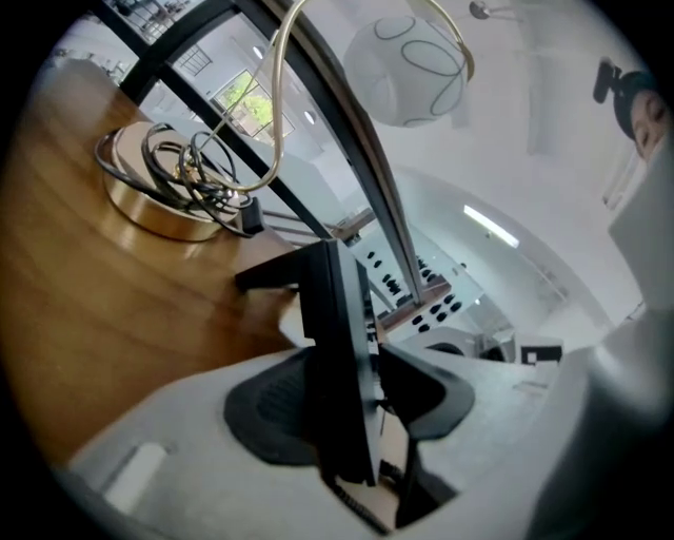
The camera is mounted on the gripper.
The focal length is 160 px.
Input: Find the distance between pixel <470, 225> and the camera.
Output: ~292.7 centimetres.
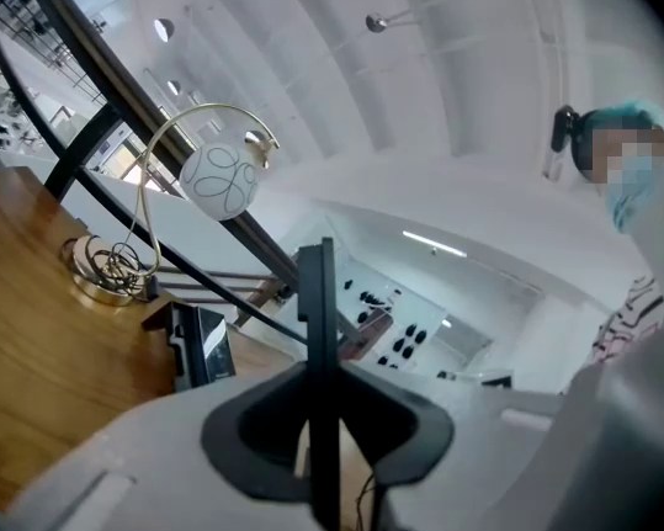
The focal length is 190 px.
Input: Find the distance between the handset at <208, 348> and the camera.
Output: ~26.2 centimetres.
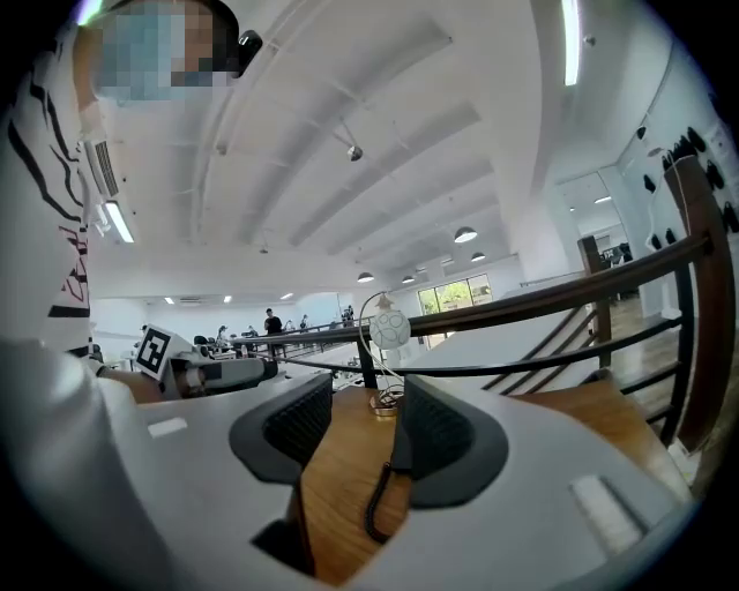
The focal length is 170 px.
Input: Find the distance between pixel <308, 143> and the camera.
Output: ~229.0 centimetres.
